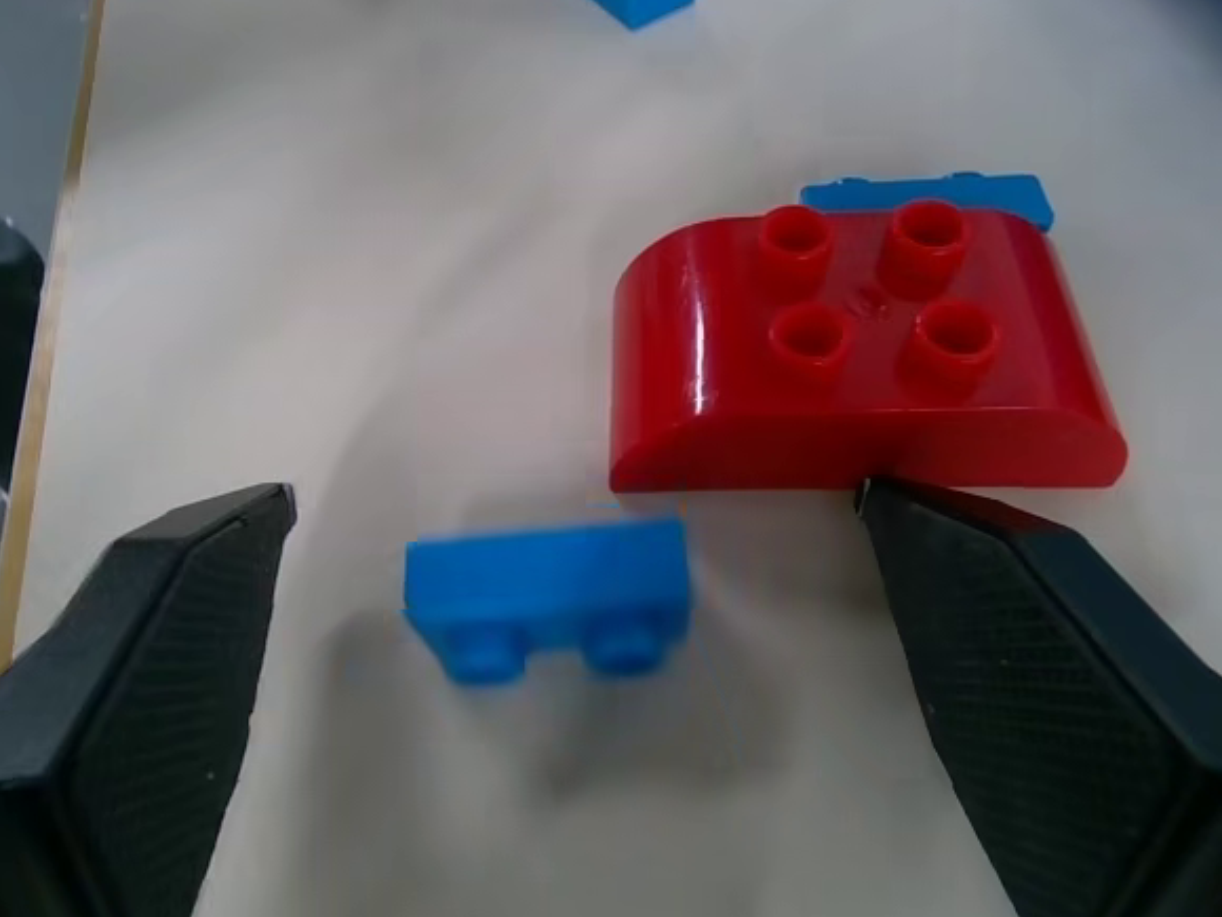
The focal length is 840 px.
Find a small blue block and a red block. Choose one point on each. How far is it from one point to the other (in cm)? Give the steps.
Small blue block: at (1008, 192), depth ~ 10.9 cm
Red block: at (801, 346), depth ~ 9.2 cm
Offset in the image plane ~ 4.0 cm
Depth offset = 10.9 - 9.2 = 1.7 cm
Distance = sqrt(offset in the image plane**2 + depth offset**2) = sqrt(4.0**2 + 1.7**2) = 4.3 cm
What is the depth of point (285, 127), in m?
0.154
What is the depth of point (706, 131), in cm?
14.0
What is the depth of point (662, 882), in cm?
8.5
